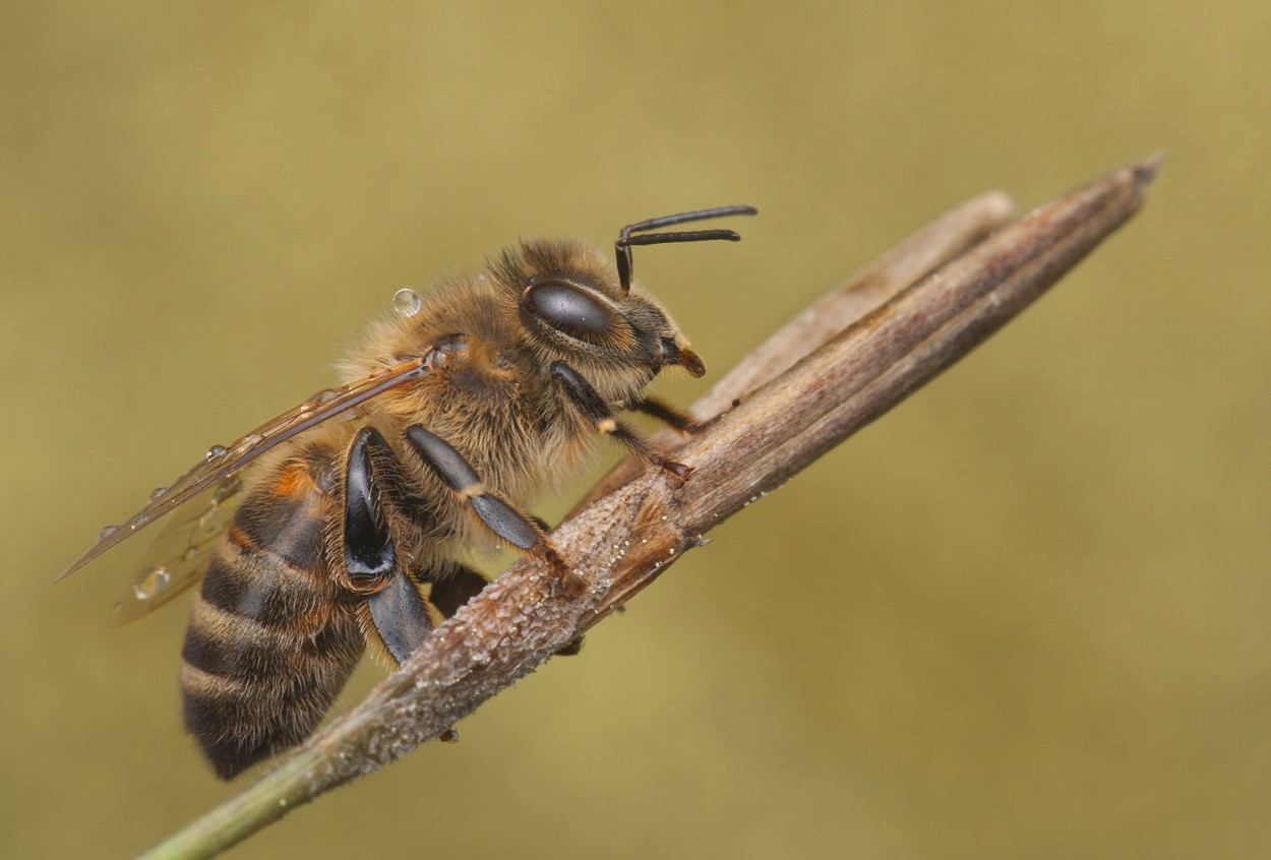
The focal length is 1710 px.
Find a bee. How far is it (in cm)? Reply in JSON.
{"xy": [398, 480], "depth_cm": 3.5}
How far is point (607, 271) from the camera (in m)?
0.037
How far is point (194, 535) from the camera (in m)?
0.039
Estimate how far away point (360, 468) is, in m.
0.034
